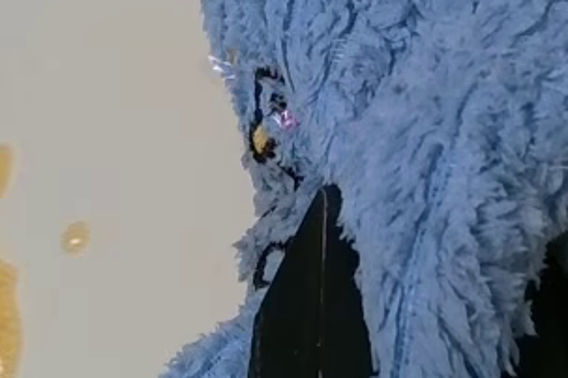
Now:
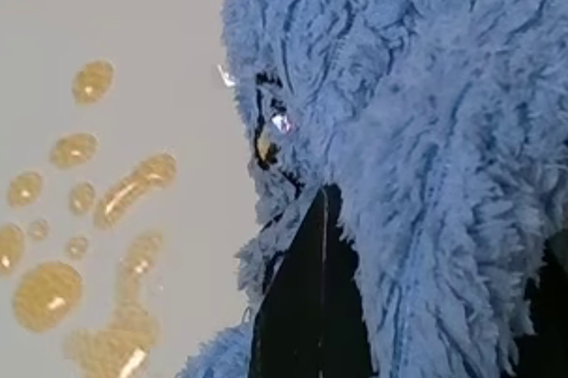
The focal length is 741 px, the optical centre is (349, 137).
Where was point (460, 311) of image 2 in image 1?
moved
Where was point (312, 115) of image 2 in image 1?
moved
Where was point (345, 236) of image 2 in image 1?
on the gripper
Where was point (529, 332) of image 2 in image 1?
on the gripper
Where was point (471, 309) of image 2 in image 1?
moved
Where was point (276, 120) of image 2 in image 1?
moved
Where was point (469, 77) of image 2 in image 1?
moved
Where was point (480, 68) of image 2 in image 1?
moved
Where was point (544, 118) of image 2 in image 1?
moved
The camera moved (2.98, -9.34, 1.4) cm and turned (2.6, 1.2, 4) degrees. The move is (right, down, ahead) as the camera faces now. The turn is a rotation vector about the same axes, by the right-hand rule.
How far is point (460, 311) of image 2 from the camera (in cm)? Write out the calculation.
Match in image 1: it moved, so can't triangulate
Estimated depth ≈ 8.0 cm
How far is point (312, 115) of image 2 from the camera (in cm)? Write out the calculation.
Match in image 1: it moved, so can't triangulate
Estimated depth ≈ 10.7 cm
